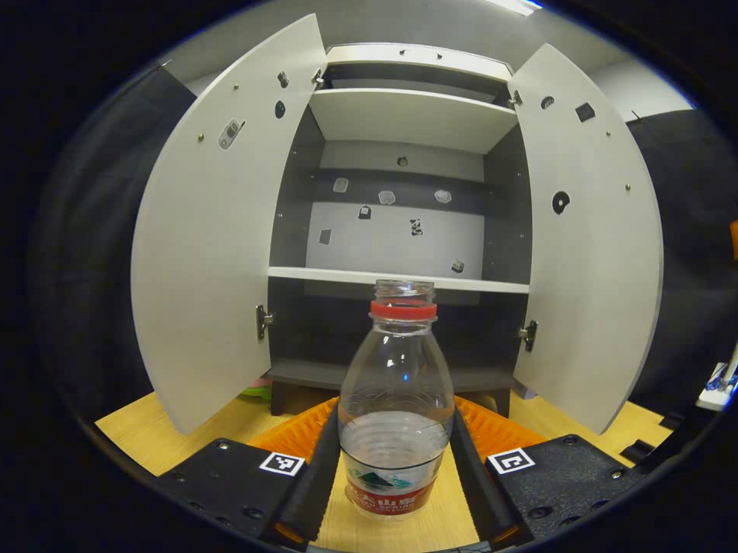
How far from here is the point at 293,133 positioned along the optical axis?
0.373 m

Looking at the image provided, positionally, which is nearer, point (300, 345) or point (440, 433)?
point (440, 433)

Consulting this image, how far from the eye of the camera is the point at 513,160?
1.408 ft

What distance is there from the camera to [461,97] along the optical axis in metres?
0.372

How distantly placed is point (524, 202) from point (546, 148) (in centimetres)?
14.0

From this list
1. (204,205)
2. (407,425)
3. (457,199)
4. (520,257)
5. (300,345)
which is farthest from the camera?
(457,199)

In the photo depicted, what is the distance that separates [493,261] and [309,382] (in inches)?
20.59

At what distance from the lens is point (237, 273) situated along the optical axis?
0.291 m

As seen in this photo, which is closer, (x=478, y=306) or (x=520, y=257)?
(x=520, y=257)

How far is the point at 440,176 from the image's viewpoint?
624 mm

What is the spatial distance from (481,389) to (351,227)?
0.538 m

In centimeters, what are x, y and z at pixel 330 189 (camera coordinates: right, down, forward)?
(-11.1, -27.6, 64.6)

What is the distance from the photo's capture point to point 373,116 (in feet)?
1.617

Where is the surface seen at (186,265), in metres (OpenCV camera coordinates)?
(-0.181, -0.013, 0.193)

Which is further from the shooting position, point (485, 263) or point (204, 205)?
point (485, 263)

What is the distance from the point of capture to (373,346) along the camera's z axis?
0.102 m

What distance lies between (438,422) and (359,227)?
0.610m

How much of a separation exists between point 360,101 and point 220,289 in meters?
0.524

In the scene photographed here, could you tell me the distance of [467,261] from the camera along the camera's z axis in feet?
2.114

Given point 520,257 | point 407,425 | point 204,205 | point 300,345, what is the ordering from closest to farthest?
point 407,425 → point 204,205 → point 520,257 → point 300,345

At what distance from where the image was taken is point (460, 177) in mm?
620

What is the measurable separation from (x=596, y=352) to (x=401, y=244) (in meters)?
0.538

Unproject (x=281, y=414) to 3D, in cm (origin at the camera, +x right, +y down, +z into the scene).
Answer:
(-18.2, 30.8, 39.7)
